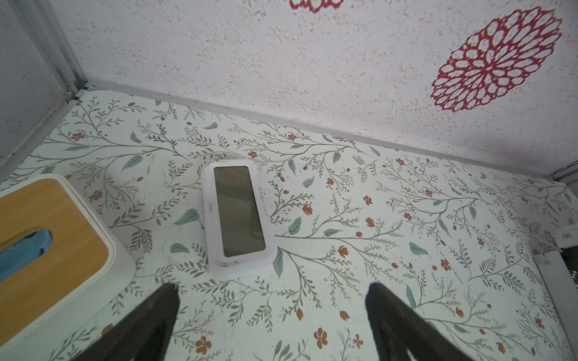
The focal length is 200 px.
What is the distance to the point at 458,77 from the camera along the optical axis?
370 millimetres

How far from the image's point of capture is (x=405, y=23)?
31.0 cm

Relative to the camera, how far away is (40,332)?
0.155m

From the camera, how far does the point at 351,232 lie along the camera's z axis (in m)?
0.309

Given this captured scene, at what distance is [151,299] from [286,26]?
36.7 centimetres

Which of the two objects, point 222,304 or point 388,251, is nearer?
point 222,304

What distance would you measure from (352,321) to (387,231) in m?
0.142

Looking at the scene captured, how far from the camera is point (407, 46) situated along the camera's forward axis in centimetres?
33.3

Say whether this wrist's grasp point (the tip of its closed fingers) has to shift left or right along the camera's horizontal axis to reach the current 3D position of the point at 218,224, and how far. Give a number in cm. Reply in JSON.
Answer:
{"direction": "left", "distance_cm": 6.7}

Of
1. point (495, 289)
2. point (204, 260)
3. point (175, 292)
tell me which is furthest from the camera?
point (495, 289)

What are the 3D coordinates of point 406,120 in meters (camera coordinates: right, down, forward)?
(0.282, -0.119, 0.445)

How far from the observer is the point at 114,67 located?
1.254 feet

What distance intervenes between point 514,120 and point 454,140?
103mm

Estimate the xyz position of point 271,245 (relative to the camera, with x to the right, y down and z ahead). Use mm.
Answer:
(-8, 70, 225)

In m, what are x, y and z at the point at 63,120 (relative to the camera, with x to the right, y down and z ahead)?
(-0.340, -0.086, 0.318)

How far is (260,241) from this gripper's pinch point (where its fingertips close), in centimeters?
13.2

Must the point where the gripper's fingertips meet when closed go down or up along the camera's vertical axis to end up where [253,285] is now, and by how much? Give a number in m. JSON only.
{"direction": "down", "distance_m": 0.070}

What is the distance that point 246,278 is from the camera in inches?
9.60

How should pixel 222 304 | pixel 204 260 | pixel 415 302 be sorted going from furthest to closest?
pixel 415 302 > pixel 204 260 > pixel 222 304

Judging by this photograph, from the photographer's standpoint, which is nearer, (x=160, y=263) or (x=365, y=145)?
(x=160, y=263)

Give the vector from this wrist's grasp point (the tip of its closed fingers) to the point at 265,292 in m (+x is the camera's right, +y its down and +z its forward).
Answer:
(-0.016, 0.077, 0.145)

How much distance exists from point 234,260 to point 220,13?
336 mm

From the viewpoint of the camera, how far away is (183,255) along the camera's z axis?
0.803ft

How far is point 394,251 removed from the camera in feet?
1.003

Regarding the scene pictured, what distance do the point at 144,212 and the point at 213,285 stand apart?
0.127 metres

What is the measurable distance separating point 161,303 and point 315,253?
0.742 ft

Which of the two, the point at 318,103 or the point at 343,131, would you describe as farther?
the point at 343,131
